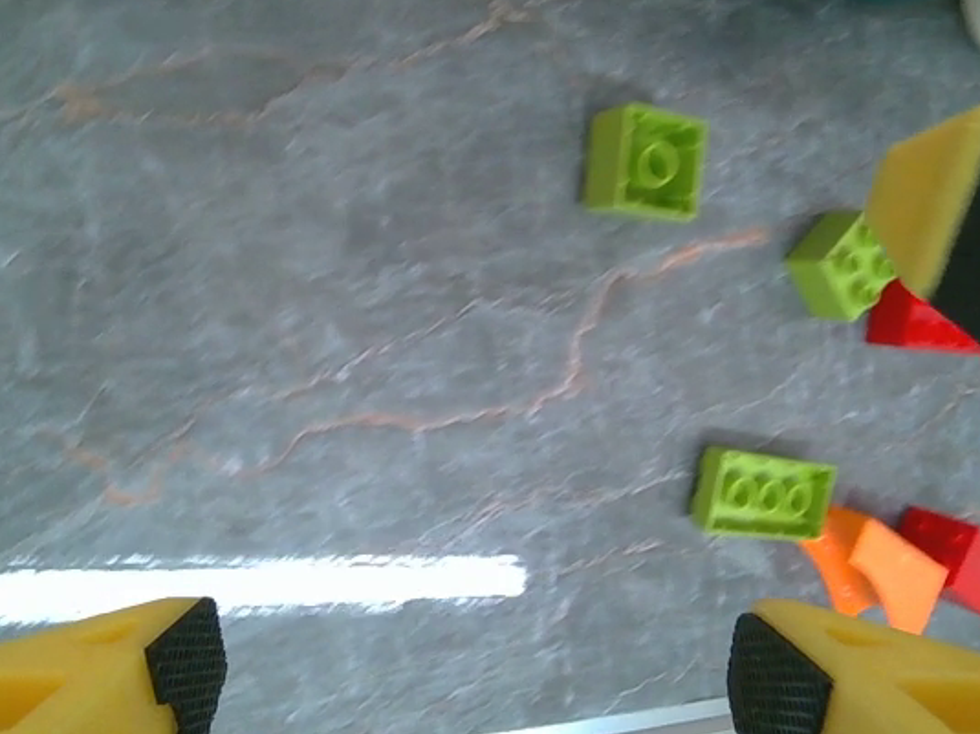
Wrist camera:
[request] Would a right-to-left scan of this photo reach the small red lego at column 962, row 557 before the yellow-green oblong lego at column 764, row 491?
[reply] yes
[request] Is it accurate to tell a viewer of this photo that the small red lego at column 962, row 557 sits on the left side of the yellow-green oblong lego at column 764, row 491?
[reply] no
